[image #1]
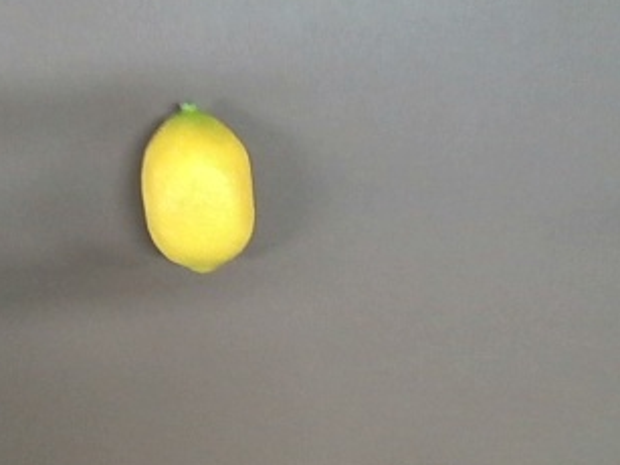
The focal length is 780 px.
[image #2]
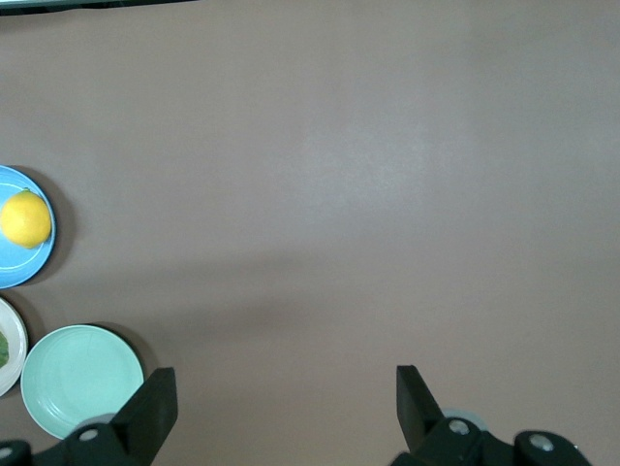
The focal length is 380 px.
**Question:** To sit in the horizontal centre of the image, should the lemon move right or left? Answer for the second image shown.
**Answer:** right

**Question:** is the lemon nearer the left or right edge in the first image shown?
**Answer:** left

